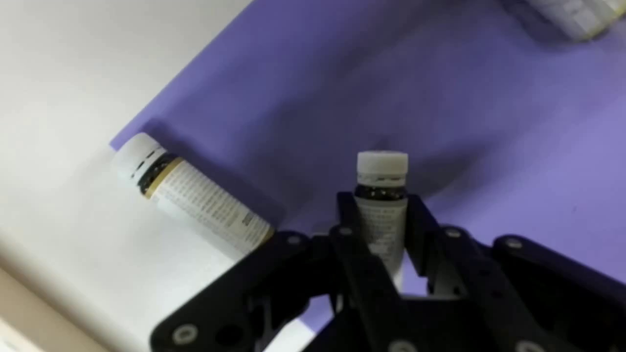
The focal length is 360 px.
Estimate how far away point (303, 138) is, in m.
0.18
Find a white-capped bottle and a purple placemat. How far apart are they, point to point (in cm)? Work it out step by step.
White-capped bottle: pixel (188, 196), depth ≈ 15.3 cm
Purple placemat: pixel (329, 78), depth ≈ 17.4 cm
Offset in the image plane ≈ 8.3 cm
Depth offset = 17.4 - 15.3 = 2.1 cm
Straight-line distance = sqrt(offset in the image plane^2 + depth offset^2) = sqrt(8.3^2 + 2.1^2) = 8.6 cm
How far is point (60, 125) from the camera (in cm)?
17.1
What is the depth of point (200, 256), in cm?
18.8
